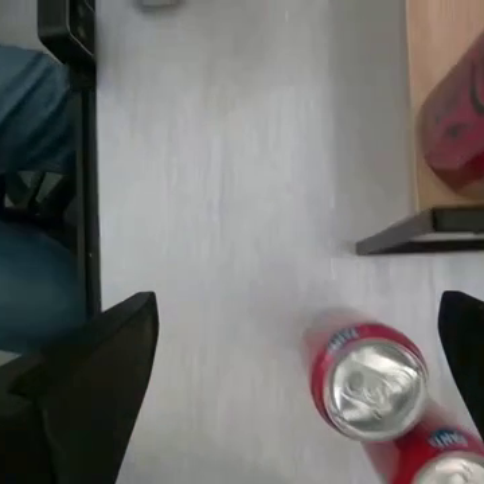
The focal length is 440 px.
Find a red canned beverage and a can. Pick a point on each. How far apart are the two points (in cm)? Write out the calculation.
Red canned beverage: at (438, 455), depth: about 22.0 cm
Can: at (363, 358), depth: about 23.2 cm
Gap across the image: about 5.9 cm
Depth gap = 23.2 - 22.0 = 1.2 cm
Distance = sqrt(gap across the image^2 + depth gap^2) = sqrt(5.9^2 + 1.2^2) = 6.0 cm
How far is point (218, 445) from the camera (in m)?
0.34
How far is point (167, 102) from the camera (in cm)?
37.0
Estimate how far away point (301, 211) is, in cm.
35.7
